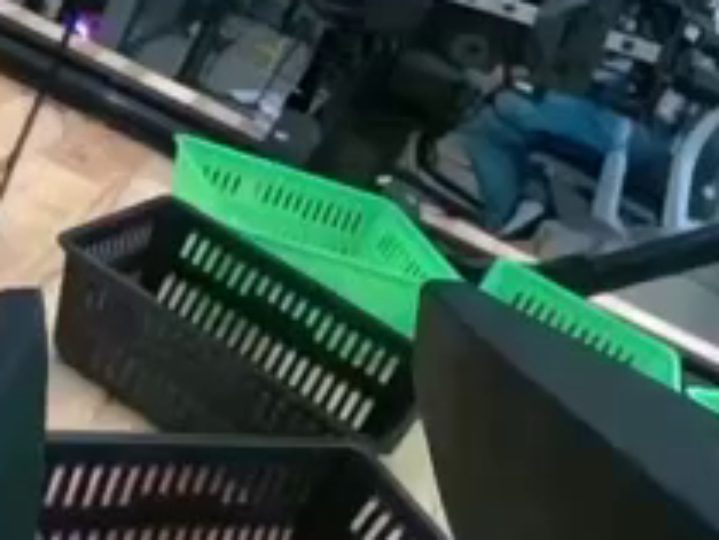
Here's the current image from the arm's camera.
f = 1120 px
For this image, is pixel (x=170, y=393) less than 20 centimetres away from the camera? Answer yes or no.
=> No
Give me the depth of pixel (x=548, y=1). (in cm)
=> That's 60.7 centimetres.
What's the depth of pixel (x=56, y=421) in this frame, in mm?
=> Looks like 431 millimetres.
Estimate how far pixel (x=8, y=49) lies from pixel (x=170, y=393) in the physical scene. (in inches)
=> The distance is about 16.2 inches.
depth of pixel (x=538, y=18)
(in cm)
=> Roughly 59.7 centimetres.
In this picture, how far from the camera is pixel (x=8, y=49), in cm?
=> Depth: 76.4 centimetres.
